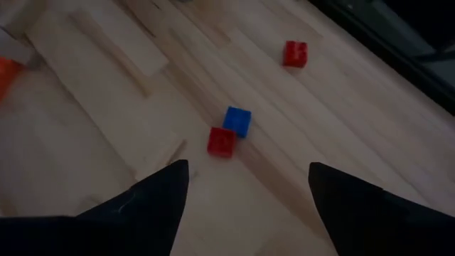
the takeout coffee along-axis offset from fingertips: Takeout coffee not found.
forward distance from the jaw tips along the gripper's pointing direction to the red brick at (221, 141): 0.167 m.
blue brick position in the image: (238, 119)
